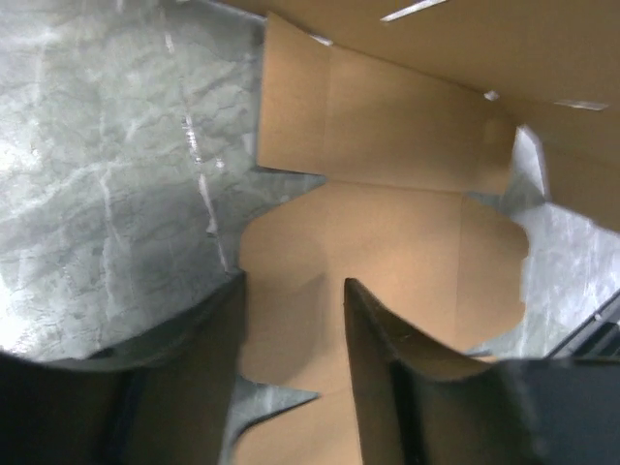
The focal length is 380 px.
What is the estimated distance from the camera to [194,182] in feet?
0.462

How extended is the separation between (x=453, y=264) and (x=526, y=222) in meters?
0.090

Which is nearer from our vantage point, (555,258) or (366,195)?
(366,195)

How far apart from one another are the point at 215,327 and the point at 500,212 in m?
0.219

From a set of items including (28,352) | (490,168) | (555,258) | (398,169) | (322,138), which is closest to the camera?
(28,352)

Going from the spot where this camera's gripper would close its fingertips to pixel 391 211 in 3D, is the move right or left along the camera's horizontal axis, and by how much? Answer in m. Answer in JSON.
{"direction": "right", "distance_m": 0.048}

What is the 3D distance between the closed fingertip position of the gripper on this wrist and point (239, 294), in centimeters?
2.9

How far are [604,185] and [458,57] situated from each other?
14.1cm

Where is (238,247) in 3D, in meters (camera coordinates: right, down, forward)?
(-0.028, 0.005, 0.152)

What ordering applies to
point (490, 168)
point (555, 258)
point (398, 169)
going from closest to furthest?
point (398, 169) → point (490, 168) → point (555, 258)

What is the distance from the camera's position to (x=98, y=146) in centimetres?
12.3

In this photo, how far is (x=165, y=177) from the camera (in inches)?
5.32

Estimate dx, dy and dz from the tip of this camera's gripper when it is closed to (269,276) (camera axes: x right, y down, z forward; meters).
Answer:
(-0.010, 0.000, 0.009)

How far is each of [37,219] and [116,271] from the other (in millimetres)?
28

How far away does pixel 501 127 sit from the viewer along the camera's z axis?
227mm

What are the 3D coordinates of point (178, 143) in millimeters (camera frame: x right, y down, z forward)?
(-47, -33, 137)

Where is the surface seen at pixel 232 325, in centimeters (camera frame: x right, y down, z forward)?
(-2.3, 2.7, 11.3)

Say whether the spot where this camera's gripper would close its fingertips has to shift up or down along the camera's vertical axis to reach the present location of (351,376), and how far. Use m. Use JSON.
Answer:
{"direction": "down", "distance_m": 0.019}

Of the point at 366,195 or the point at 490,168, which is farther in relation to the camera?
the point at 490,168

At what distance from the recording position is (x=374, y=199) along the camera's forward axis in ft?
0.608

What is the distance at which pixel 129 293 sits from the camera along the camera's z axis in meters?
0.131

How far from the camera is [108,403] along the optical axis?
0.166 ft

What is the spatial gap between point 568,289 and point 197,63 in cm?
33.1

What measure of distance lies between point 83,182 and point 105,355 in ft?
0.241

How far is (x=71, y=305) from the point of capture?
12.2cm

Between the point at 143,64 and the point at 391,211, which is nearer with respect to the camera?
the point at 143,64

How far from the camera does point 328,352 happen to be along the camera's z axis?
0.585 ft
